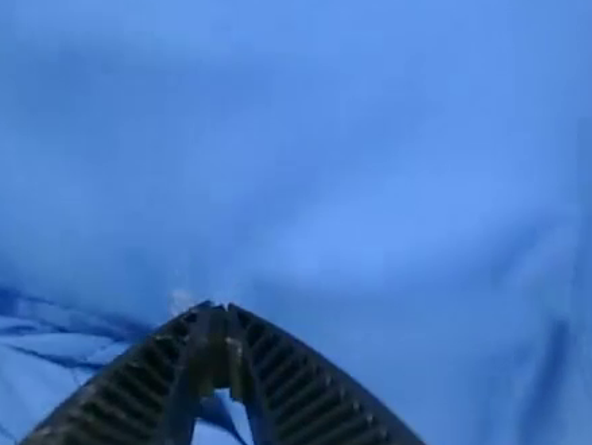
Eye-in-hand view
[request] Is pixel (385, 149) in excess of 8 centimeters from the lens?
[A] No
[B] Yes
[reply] [B]
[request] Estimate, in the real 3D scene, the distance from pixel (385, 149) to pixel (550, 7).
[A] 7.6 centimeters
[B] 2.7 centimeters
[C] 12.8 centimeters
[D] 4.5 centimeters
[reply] [D]
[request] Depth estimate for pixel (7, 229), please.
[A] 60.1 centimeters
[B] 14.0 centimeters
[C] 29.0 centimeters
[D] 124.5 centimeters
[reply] [B]
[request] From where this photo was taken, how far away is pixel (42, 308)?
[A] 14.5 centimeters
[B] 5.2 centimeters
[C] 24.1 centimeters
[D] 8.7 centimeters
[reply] [A]
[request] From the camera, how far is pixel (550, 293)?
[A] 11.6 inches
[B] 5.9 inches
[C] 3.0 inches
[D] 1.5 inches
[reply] [B]
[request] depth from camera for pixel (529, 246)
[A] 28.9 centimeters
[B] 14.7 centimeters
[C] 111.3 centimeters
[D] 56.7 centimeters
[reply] [B]
